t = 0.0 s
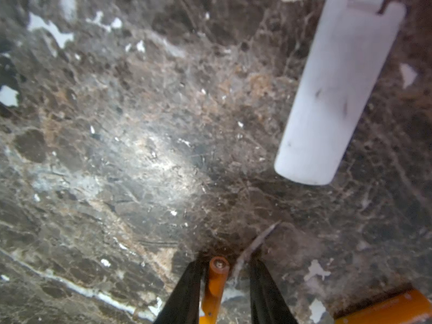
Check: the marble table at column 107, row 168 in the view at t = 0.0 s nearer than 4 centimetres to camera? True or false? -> False.
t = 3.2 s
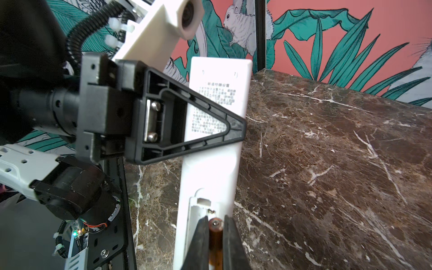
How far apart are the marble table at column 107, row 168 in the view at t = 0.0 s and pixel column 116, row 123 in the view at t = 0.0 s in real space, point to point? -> I'd say 2.2 centimetres.
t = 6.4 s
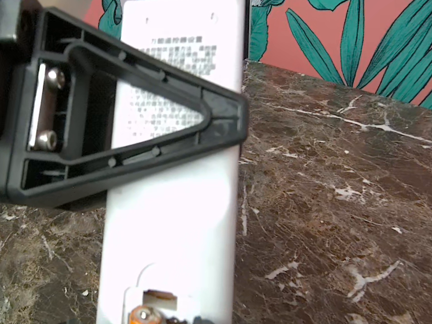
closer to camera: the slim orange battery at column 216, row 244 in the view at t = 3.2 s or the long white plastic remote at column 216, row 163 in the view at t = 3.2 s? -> Pretty sure it's the slim orange battery.
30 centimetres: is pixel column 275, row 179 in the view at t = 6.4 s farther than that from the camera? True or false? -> True.
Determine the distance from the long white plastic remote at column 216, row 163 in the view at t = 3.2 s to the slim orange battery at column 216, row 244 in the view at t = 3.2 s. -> Roughly 5.4 centimetres.
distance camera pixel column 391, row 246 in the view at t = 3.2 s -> 21.5 centimetres, roughly.
